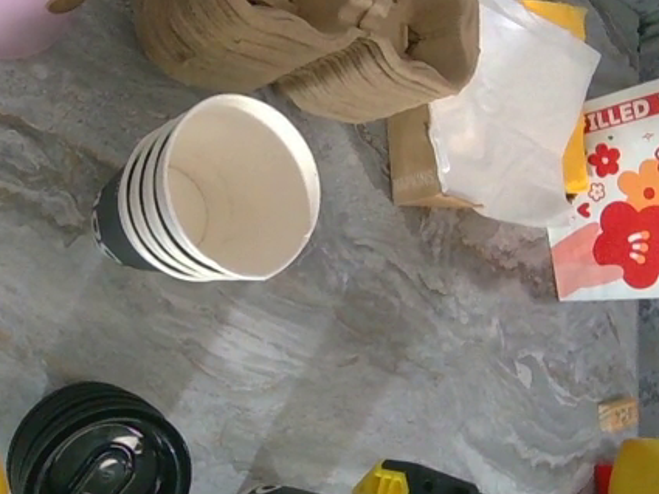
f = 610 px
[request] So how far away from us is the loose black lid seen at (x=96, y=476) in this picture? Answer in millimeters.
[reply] 330 millimeters.
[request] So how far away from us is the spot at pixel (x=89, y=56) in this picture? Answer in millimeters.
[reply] 408 millimeters.
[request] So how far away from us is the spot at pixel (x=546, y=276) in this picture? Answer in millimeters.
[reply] 697 millimeters.
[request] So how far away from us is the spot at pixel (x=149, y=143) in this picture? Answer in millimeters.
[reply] 296 millimeters.
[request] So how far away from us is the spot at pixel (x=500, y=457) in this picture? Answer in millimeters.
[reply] 623 millimeters.
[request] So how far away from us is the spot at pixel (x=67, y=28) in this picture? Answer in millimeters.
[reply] 401 millimeters.
